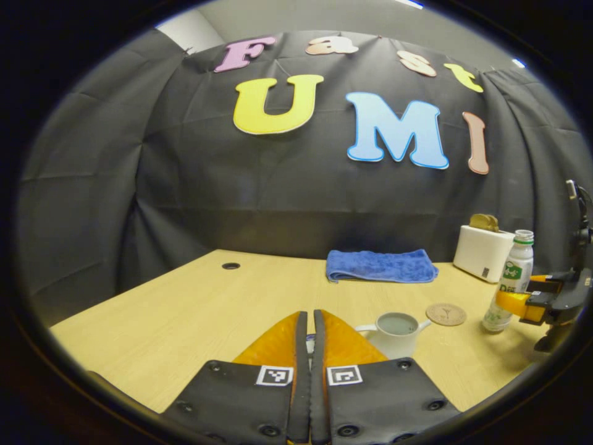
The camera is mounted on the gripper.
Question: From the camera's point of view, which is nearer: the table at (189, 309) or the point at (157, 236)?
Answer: The table at (189, 309)

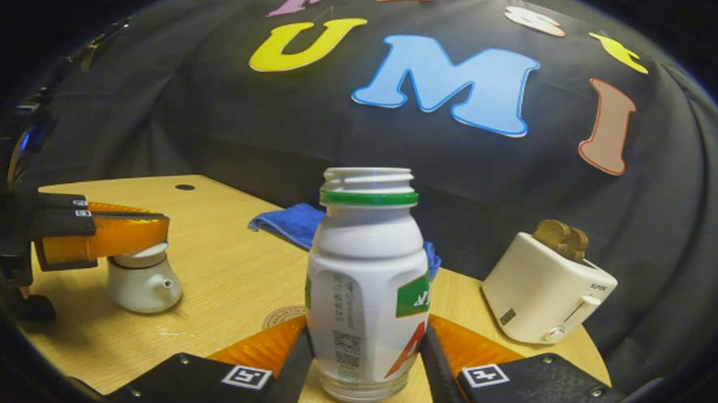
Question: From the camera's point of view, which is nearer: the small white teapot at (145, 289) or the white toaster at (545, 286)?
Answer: The small white teapot

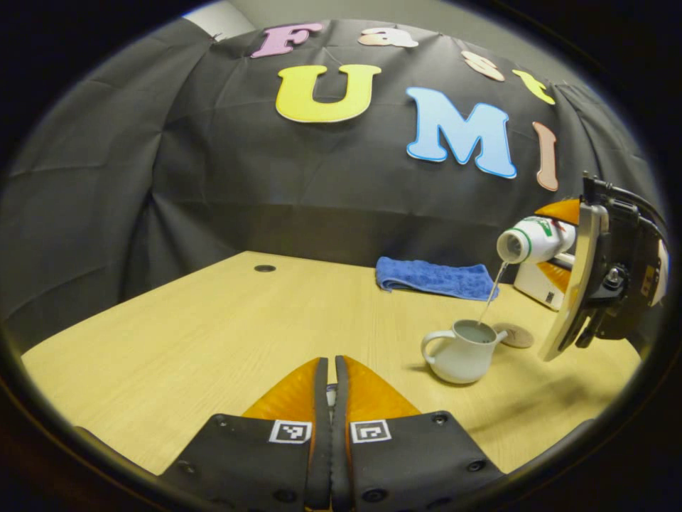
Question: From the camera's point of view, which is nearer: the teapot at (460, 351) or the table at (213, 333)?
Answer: The teapot

